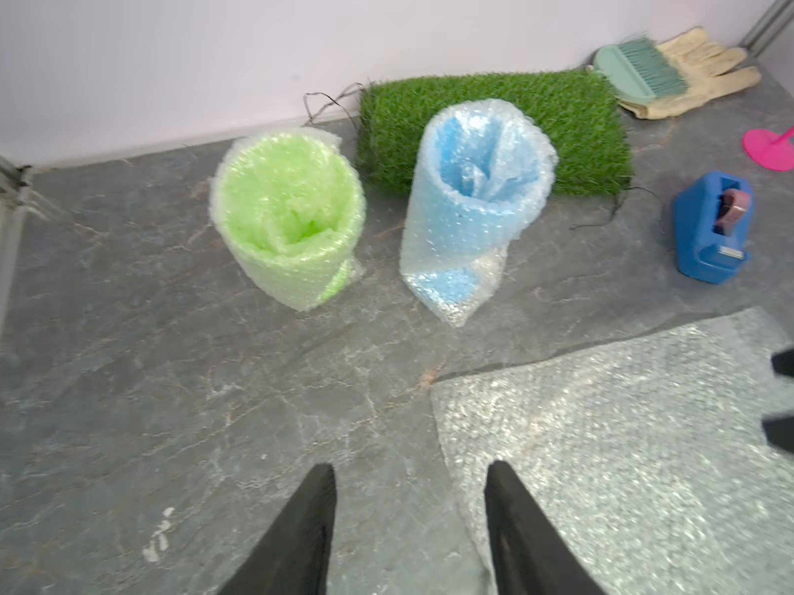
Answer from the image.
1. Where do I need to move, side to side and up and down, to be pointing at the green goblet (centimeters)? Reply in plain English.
Adjust 8.5 centimetres left and 2.4 centimetres up.
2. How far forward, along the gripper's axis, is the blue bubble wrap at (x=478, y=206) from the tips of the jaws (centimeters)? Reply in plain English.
Approximately 14.9 centimetres.
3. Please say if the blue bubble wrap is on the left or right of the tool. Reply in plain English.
Going by the photo, right.
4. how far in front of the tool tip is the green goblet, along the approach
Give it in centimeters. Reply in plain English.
Roughly 18.2 centimetres ahead of the tips.
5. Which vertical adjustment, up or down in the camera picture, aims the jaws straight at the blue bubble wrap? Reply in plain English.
I'd say up.
